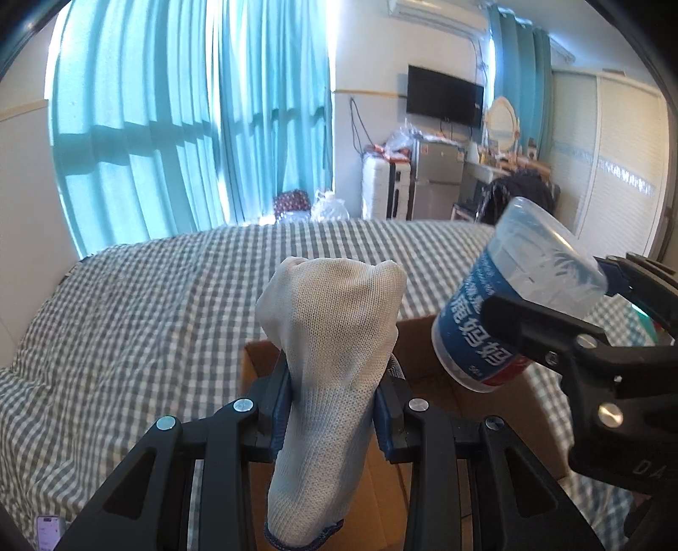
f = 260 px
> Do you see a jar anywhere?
Yes.
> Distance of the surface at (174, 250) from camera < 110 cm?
Yes.
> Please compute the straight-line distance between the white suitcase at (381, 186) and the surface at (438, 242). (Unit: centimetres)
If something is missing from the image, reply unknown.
133.1
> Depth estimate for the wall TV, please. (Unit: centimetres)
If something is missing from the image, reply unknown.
152.9
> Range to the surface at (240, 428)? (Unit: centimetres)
6.6
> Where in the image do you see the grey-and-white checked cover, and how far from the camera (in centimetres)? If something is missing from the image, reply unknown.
(148, 305), 35.9 cm
